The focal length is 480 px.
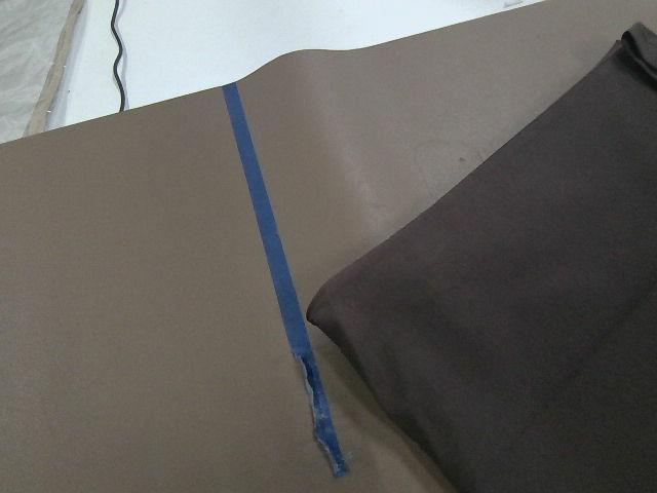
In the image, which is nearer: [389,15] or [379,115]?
[379,115]

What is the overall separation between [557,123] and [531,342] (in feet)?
0.47

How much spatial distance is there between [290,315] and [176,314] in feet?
0.20

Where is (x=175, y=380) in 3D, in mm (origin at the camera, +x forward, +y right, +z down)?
(231, -75, 64)

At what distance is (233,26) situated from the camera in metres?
0.53

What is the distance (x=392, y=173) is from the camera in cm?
28.3

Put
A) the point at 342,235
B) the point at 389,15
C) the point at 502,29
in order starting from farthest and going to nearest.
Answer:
the point at 389,15
the point at 502,29
the point at 342,235

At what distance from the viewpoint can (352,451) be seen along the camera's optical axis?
0.686 ft

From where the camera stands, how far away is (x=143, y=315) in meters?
0.25

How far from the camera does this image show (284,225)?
271 millimetres

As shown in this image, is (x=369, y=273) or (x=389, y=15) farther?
(x=389, y=15)

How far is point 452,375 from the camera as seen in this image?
22.1 centimetres

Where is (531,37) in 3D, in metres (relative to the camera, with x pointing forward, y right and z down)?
(0.334, 0.142, -0.148)

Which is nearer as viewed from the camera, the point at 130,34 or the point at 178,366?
the point at 178,366

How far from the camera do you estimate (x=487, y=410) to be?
0.21m

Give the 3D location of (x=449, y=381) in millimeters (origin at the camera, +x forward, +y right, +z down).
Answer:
(220, 55, 61)

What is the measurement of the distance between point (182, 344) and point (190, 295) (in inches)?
1.07

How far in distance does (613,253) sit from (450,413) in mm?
122

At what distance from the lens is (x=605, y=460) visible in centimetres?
19.9

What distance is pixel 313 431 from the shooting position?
215 mm

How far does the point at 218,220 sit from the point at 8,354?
0.13 m

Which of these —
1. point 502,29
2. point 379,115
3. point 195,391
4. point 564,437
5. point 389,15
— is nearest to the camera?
point 564,437

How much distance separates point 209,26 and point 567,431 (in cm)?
52.1
